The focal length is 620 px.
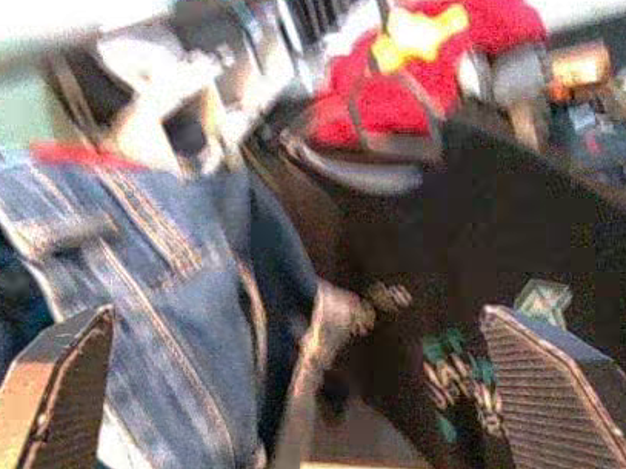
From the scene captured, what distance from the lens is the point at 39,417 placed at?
7.5cm

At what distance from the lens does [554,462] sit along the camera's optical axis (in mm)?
94

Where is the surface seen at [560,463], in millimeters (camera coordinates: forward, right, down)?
(92, 35, 32)

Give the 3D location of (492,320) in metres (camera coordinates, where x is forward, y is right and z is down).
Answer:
(0.117, 0.032, 0.016)

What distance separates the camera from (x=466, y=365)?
46.3 cm

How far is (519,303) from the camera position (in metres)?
0.41

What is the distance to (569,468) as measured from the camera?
8.9cm

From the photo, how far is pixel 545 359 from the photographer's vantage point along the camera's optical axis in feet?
0.32

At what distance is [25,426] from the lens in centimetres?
7.4

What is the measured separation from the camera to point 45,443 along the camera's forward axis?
0.07 metres

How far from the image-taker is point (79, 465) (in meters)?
0.09

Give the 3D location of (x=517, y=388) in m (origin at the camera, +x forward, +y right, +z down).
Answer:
(0.107, 0.034, 0.026)
